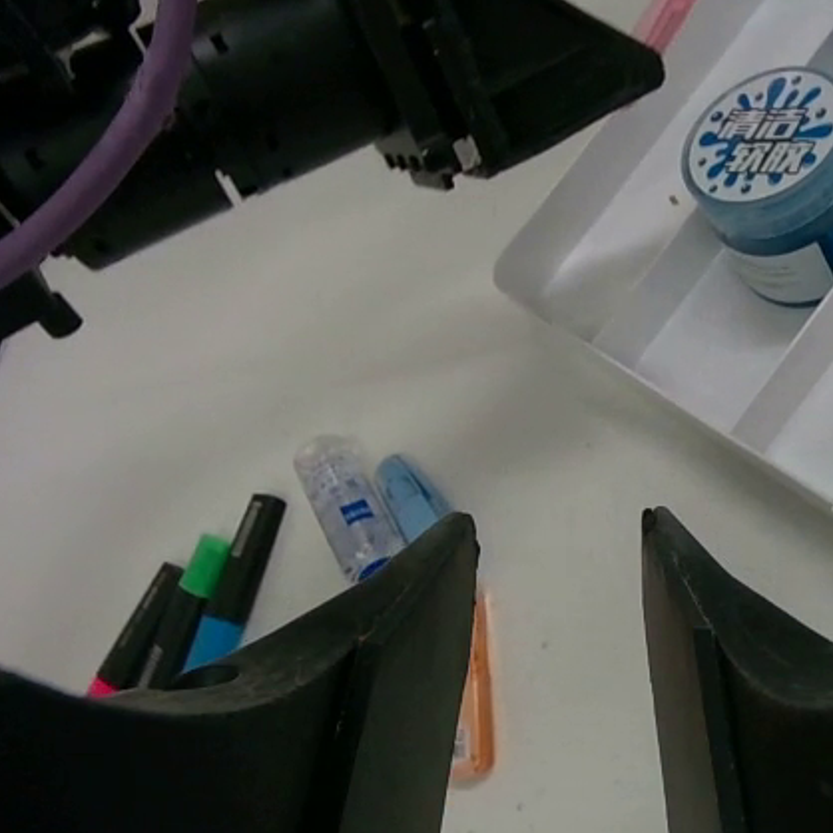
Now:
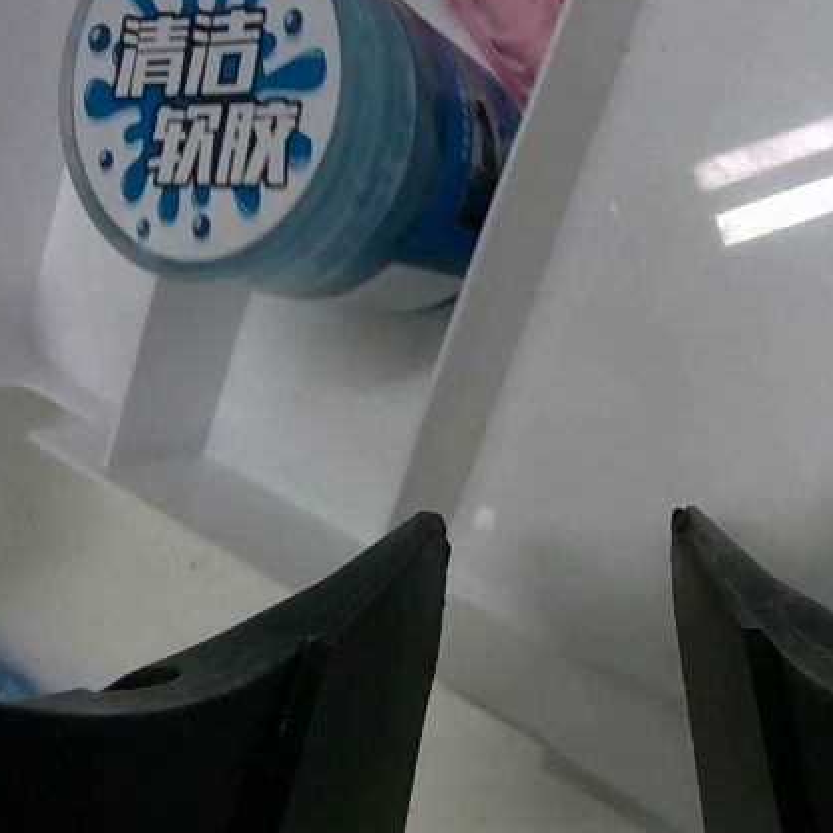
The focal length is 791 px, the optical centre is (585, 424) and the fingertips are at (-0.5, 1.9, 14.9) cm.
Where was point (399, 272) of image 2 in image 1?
[816, 251]
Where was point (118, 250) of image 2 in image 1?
[693, 195]
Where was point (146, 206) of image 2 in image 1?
[718, 179]
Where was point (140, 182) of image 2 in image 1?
[718, 170]
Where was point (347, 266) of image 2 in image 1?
[798, 230]
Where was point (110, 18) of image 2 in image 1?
[725, 109]
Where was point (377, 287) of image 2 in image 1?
[800, 258]
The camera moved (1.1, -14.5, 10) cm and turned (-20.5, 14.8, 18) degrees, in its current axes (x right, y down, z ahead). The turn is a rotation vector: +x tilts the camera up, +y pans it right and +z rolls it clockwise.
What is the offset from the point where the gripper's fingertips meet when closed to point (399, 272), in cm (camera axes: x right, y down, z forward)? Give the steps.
Match in image 1: (816, 251)
Lens distortion: small
With the camera's turn undone = (816, 251) rotated by (20.5, -14.8, -18) degrees = (506, -113)
Disparity in y = -113 - 272 = -385 px
Pixels from centre = -113 - 424 = -537 px
Depth = (focal length * move down - pixels from centre * move ahead) / disparity = (791 * (-14.5) - (-537) * 10) / (-385) = (-11469.5 - (-5370)) / (-385) = -6099.5 / (-385) = 15.8 cm
Right of the camera = (x - centre x) * depth / focal length = (399 - 585) * 15.8 / 791 = -3.7 cm
Down from the camera = (y - centre y) * depth / focal length = (272 - 424) * 15.8 / 791 = -3.0 cm
Offset = (right, down, depth) - fingertips = (-3.7, -3.0, 15.8) - (-0.5, 1.9, 14.9) = (-3.2, -4.9, 0.9) cm
Between the fingers? no
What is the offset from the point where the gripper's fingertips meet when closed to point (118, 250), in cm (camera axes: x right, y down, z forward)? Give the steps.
Match in image 1: (693, 195)
Lens distortion: small
With the camera's turn undone = (693, 195) rotated by (20.5, -14.8, -18) degrees = (345, -159)
Disparity in y = -159 - 250 = -409 px
Pixels from centre = -159 - 424 = -583 px
Depth = (focal length * move down - pixels from centre * move ahead) / disparity = (791 * (-14.5) - (-583) * 10) / (-409) = (-11469.5 - (-5830)) / (-409) = -5639.5 / (-409) = 13.8 cm
Right of the camera = (x - centre x) * depth / focal length = (118 - 585) * 13.8 / 791 = -8.1 cm
Down from the camera = (y - centre y) * depth / focal length = (250 - 424) * 13.8 / 791 = -3.0 cm
Offset = (right, down, depth) - fingertips = (-8.1, -3.0, 13.8) - (-0.5, 1.9, 14.9) = (-7.6, -4.9, -1.1) cm
Between the fingers? no
